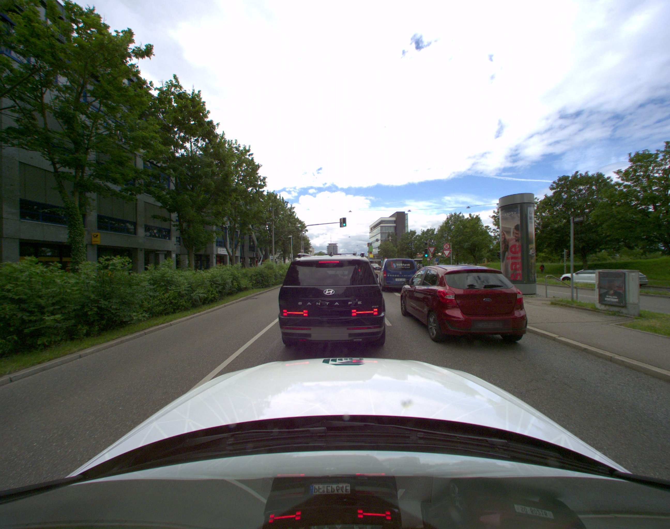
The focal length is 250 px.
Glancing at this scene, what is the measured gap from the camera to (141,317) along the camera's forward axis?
6.11 metres

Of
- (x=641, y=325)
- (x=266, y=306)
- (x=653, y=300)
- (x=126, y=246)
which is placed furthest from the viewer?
(x=126, y=246)

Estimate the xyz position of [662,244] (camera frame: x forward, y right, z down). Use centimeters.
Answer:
(2162, 2781, -161)

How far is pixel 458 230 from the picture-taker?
143 feet

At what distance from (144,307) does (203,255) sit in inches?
1318

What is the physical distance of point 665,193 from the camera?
21139 millimetres

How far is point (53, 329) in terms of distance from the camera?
15.3 feet

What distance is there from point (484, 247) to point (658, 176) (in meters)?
24.4

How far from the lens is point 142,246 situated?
19475 millimetres

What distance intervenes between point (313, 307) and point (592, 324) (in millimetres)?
6413

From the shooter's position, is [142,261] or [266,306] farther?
[142,261]

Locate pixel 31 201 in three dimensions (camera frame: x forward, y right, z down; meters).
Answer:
(12.67, -15.55, -3.09)

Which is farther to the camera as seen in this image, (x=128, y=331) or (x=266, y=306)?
(x=266, y=306)

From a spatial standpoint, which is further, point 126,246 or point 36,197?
point 126,246

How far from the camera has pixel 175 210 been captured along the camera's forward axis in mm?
16438

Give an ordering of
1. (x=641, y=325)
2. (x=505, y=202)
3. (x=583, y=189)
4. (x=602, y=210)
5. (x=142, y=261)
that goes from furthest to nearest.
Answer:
(x=583, y=189) → (x=602, y=210) → (x=142, y=261) → (x=505, y=202) → (x=641, y=325)

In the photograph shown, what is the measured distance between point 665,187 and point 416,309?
96.2 feet

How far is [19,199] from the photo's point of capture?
12031mm

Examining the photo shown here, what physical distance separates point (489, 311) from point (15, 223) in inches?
772

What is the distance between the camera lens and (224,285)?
11590 millimetres

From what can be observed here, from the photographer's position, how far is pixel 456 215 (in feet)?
199

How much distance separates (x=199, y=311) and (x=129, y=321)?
2.27m

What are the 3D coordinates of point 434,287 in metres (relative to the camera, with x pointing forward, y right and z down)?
(5.17, 1.96, 0.50)
